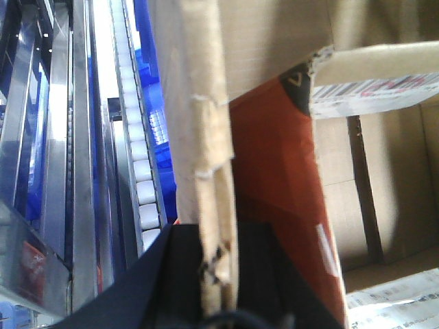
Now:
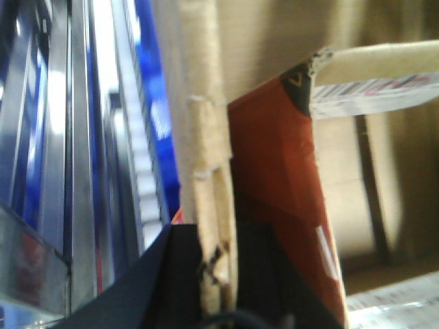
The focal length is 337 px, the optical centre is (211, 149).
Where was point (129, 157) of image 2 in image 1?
[129, 163]
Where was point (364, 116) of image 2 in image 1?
[359, 116]
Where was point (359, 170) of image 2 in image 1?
[354, 169]
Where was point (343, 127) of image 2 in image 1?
[339, 129]
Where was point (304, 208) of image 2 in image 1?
on the gripper
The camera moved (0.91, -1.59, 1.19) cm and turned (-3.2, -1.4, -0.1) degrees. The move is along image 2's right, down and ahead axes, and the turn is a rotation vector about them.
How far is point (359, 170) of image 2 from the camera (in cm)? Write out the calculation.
Same point in image 1: (354, 169)
Lens distortion: small
Corrected for the turn = (354, 169) rotated by (3.2, 1.4, 0.1) degrees = (364, 151)
Shift in y = 151 - 170 = -19 px
Pixels from centre = 151 - 149 = 2 px
Depth = (focal length * move down - pixels from centre * move ahead) / shift = (337 * (-1.59) - 2 * 1.19) / (-19) = (-535.83 - 2.38) / (-19) = -538.21 / (-19) = 28.3 cm
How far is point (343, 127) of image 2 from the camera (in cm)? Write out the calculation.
Same point in image 1: (339, 129)
Lens distortion: small
Corrected for the turn = (339, 129) rotated by (3.2, 1.4, 0.1) degrees = (349, 110)
Shift in y = 110 - 127 = -17 px
Pixels from centre = 110 - 149 = -39 px
Depth = (focal length * move down - pixels from centre * move ahead) / shift = (337 * (-1.59) - (-39) * 1.19) / (-17) = (-535.83 - (-46.41)) / (-17) = -489.42 / (-17) = 28.8 cm
